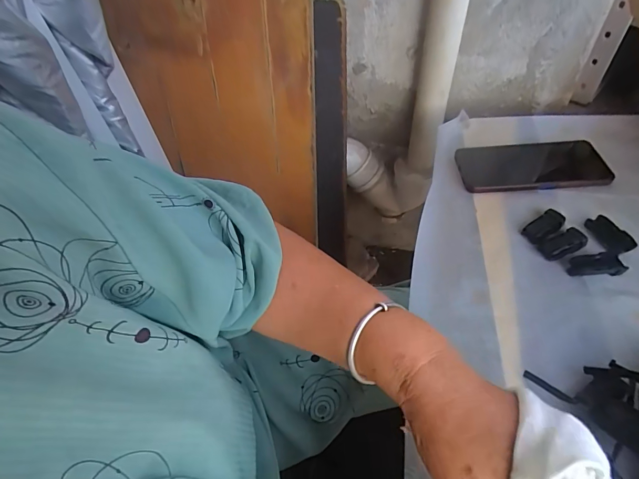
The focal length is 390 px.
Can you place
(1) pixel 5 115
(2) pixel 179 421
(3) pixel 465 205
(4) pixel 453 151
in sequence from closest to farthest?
(1) pixel 5 115 < (2) pixel 179 421 < (3) pixel 465 205 < (4) pixel 453 151

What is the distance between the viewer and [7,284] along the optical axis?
15.6 centimetres

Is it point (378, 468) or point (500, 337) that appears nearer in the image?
point (500, 337)

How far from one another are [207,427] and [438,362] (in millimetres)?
140

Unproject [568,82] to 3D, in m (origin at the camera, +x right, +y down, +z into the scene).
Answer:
(0.370, -0.233, 0.582)

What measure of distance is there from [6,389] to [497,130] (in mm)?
556

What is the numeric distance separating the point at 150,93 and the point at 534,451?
70.5 centimetres

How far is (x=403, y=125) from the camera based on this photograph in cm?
70.5

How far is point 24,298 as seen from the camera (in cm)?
16.5

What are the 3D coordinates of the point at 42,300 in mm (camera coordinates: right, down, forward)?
(-118, 26, 167)

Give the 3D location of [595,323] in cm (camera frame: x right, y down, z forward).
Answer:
(23.9, 7.3, 33.9)

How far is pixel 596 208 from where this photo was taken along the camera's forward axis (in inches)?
16.93

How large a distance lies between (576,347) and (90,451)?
34.8 centimetres

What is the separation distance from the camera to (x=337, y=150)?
2.185 ft

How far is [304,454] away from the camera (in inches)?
17.15

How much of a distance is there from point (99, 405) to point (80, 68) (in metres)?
0.39

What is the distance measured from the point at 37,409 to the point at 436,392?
187mm

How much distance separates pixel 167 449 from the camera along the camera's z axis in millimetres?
206

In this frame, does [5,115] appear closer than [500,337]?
Yes

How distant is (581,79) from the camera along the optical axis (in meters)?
0.60

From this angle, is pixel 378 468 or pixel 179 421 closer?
pixel 179 421

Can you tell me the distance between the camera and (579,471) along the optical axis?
6.43 inches

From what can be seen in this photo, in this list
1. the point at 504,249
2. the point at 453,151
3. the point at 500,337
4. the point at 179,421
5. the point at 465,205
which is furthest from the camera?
the point at 453,151
